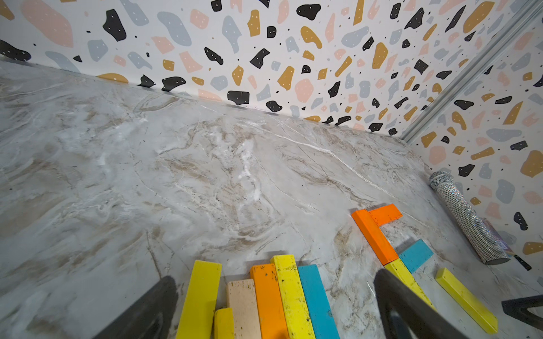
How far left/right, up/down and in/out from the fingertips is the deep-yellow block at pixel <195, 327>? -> left 66 millimeters, down 104 millimeters and forward 33 millimeters
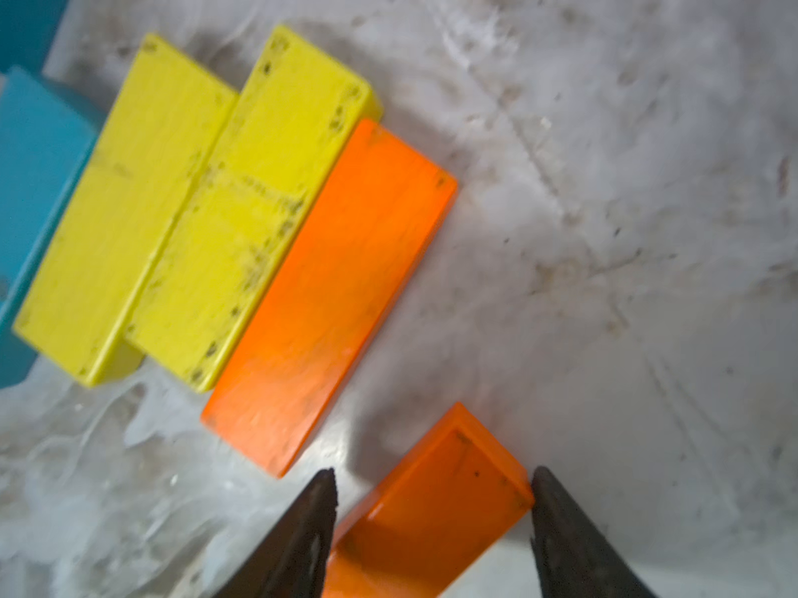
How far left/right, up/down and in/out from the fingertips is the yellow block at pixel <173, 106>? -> left 71 millimeters, up 90 millimeters and forward 38 millimeters
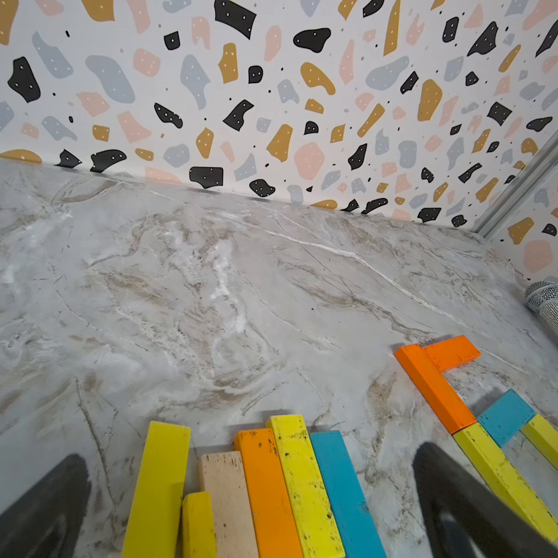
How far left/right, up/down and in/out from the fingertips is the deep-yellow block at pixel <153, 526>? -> left 50 millimeters, down 107 millimeters and forward 41 millimeters
